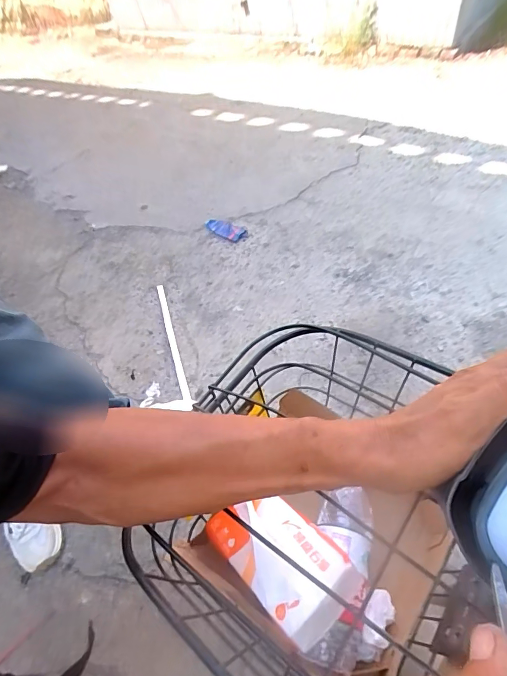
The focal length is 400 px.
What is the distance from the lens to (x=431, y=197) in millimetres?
1895

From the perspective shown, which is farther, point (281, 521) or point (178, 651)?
point (178, 651)

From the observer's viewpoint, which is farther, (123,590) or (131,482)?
(123,590)

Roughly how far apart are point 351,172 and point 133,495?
214.7 centimetres

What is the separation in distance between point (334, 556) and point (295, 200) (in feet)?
6.069

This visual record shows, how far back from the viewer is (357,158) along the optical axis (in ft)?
7.115

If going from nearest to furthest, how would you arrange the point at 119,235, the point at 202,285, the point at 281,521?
the point at 281,521 < the point at 202,285 < the point at 119,235

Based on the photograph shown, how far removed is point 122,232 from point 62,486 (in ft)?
5.571

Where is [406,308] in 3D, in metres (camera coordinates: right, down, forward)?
(0.567, -0.111, 1.489)

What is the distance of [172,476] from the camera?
11.58 inches

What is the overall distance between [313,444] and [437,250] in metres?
1.621

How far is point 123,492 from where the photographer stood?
300mm

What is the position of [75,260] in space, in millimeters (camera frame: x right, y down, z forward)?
(-790, -345, 1786)

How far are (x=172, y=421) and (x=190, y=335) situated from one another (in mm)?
1142

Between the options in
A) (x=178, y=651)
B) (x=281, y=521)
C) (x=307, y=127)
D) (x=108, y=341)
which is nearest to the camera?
(x=281, y=521)

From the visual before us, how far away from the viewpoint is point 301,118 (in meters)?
2.507

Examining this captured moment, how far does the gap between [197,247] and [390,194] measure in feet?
3.287

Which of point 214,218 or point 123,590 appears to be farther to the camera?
point 214,218

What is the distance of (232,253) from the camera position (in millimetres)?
1755

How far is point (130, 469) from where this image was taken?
299 millimetres

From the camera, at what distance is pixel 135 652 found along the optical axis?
84.2cm

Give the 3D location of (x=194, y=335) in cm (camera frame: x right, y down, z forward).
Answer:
(-20.7, -1.0, 141.2)

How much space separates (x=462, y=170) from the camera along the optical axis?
204.8 cm
